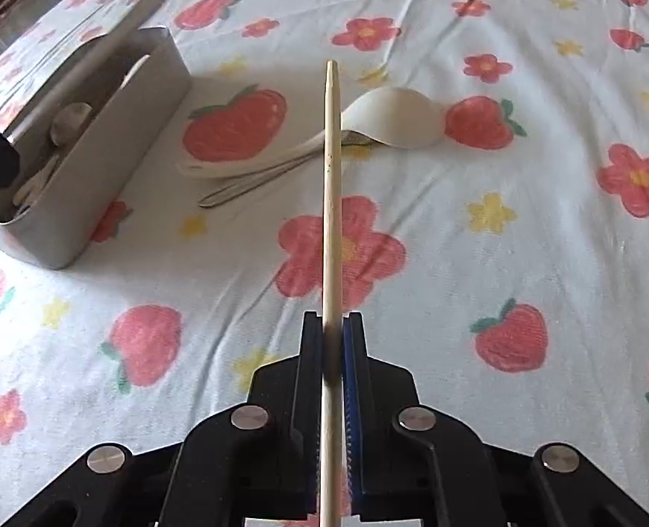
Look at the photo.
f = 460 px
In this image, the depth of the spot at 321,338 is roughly 11.2 centimetres.
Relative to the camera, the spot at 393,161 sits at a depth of 26.6 centimetres.
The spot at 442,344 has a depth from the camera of 20.2 centimetres.
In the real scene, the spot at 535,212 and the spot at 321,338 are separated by 16.7 centimetres, point to point.
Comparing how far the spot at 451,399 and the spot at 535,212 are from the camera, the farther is the spot at 535,212.
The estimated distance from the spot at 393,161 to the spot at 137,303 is 17.2 centimetres.
